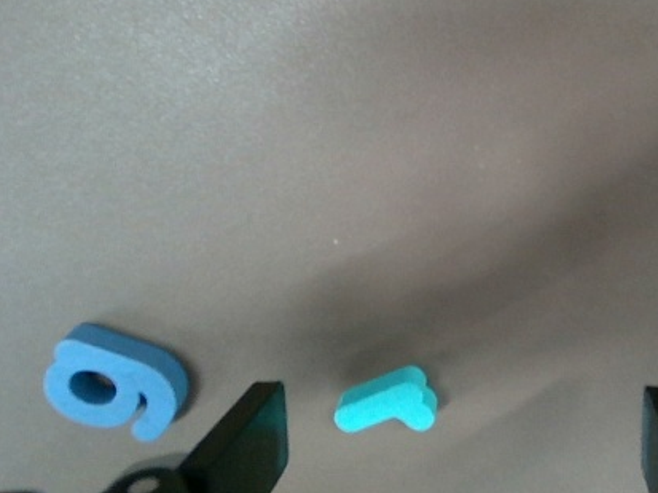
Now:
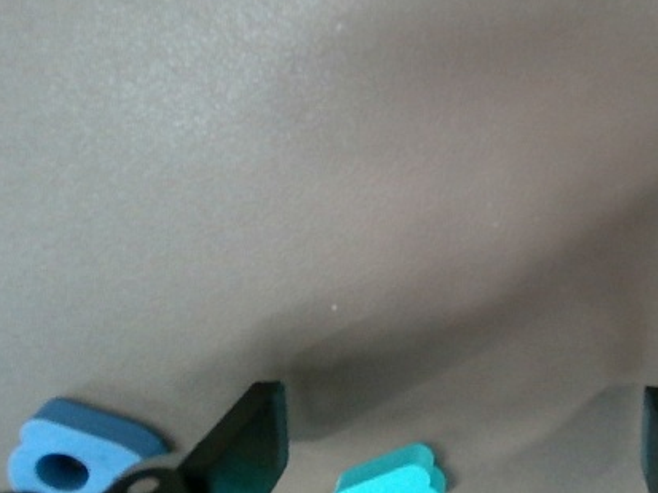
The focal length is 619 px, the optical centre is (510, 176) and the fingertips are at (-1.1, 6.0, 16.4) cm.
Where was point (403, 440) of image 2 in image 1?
[398, 362]
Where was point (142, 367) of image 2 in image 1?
[162, 296]
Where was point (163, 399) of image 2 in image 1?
[181, 325]
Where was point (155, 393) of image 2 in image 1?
[174, 319]
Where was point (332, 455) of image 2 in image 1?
[334, 376]
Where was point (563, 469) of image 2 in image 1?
[544, 391]
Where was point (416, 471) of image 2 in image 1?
[410, 389]
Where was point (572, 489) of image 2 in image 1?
[553, 408]
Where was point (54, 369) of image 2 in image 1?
[83, 296]
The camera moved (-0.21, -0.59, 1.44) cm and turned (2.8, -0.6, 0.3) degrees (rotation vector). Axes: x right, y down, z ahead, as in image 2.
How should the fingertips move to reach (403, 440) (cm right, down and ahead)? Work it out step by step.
Match in image 1: (398, 362)
Lens distortion: small
With the camera's turn undone = (398, 362) rotated by (-2.8, 0.6, -0.3) degrees = (404, 396)
Shift in y = 396 - 440 = -44 px
Pixels from centre = 396 - 176 = 220 px
Depth = (focal length × move down - pixels from centre × move ahead) / shift = (619 × (-0.59) - 220 × 1.44) / (-44) = (-365.21 - 316.8) / (-44) = -682.01 / (-44) = 15.5 cm
Right of the camera = (x - centre x) × depth / focal length = (403 - 510) × 15.5 / 619 = -2.7 cm
Down from the camera = (y - centre y) × depth / focal length = (440 - 176) × 15.5 / 619 = 6.6 cm
Offset = (right, down, depth) - fingertips = (-2.7, 6.6, 15.5) - (-1.1, 6.0, 16.4) = (-1.6, 0.6, -0.9) cm
Between the fingers? yes
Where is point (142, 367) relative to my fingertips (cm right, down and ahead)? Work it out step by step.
Match in image 1: (162, 296)
Lens distortion: small
With the camera's turn undone = (162, 296) rotated by (-2.8, 0.6, -0.3) degrees = (167, 329)
Shift in y = 329 - 367 = -38 px
Pixels from centre = 329 - 176 = 153 px
Depth = (focal length × move down - pixels from centre × move ahead) / shift = (619 × (-0.59) - 153 × 1.44) / (-38) = (-365.21 - 220.32) / (-38) = -585.53 / (-38) = 15.4 cm
Right of the camera ≈ -9.3 cm
Down from the camera ≈ 4.8 cm
Offset = (right, down, depth) - fingertips = (-9.3, 4.8, 15.4) - (-1.1, 6.0, 16.4) = (-8.2, -1.2, -1.0) cm
Between the fingers? no
